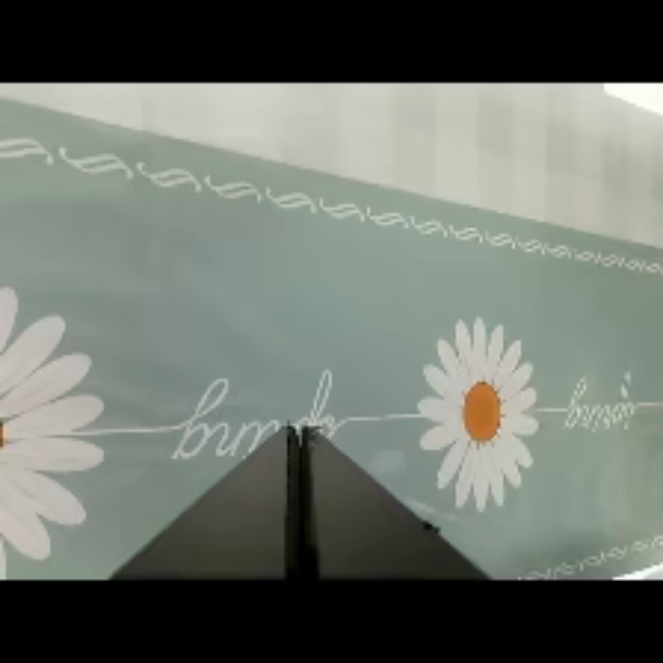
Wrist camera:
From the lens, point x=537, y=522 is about 498 millimeters away.
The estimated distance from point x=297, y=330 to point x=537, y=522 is 244 millimeters.
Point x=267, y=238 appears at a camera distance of 369 millimeters.
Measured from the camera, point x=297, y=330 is 378 millimeters away.
